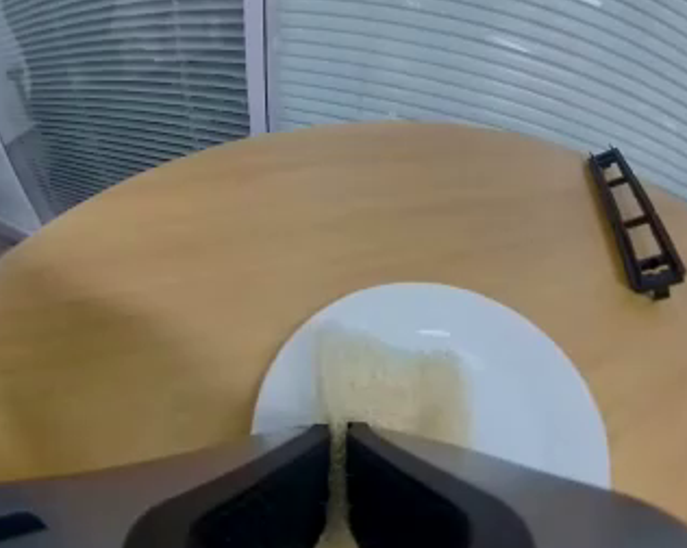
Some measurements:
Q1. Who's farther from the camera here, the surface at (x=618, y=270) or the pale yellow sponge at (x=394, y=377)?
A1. the surface at (x=618, y=270)

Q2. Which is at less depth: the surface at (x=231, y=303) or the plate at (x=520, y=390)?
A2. the plate at (x=520, y=390)

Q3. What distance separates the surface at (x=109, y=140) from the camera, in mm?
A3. 703 mm

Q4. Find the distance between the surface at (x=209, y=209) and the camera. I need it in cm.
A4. 22.4 cm

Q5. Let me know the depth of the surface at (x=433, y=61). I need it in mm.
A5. 414 mm

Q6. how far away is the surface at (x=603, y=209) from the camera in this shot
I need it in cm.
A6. 28.2 cm

